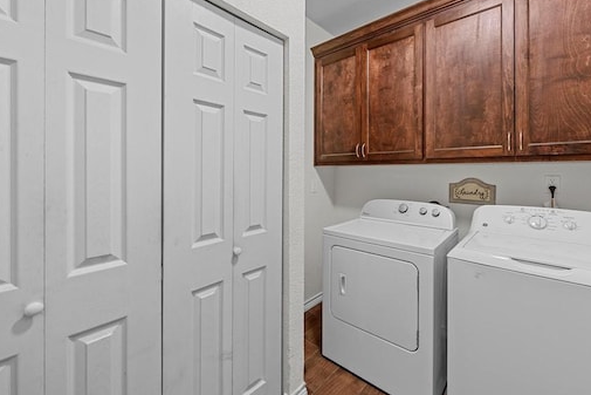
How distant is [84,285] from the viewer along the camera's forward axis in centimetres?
91

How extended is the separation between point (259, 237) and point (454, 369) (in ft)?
3.54

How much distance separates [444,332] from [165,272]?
1443 millimetres

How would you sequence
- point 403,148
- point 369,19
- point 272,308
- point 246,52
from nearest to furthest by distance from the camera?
1. point 246,52
2. point 272,308
3. point 403,148
4. point 369,19

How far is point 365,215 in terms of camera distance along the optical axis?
87.9 inches

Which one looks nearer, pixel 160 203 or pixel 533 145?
pixel 160 203

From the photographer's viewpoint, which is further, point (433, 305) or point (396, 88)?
point (396, 88)

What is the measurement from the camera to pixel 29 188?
0.80 m

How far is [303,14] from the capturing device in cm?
145

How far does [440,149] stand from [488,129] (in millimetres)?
277

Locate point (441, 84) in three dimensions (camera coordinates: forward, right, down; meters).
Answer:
(1.63, 0.91, -0.70)

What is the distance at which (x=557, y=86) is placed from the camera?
4.05 ft

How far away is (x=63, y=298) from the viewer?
34.4 inches

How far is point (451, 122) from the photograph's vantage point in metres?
1.62

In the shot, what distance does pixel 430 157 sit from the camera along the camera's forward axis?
173 centimetres

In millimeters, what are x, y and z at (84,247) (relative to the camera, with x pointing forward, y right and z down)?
(901, -617, 144)

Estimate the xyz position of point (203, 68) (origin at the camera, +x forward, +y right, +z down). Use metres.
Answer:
(1.11, -0.36, -0.51)

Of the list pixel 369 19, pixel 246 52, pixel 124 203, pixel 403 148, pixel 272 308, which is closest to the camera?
pixel 124 203

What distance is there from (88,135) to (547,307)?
1.68m

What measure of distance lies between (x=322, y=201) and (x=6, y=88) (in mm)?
2198

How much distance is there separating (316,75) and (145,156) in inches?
72.1

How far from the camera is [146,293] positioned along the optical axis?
3.42ft

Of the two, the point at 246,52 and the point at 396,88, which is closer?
the point at 246,52
